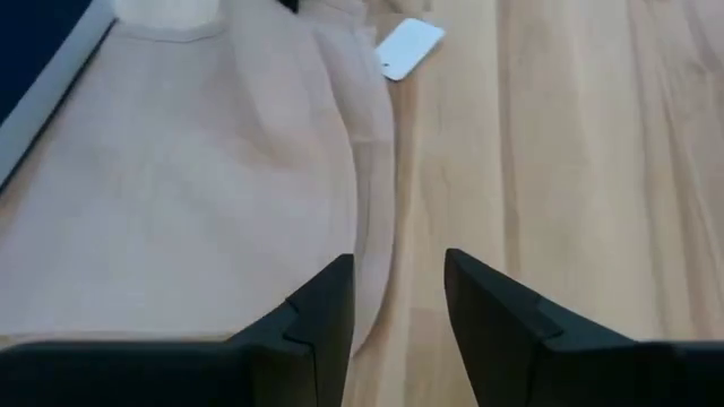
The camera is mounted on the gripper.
to reach the white tag the gripper should move how much each direction in its frame
A rough figure will do. Spell it out. two centimetres right, seven centimetres up, eighteen centimetres forward
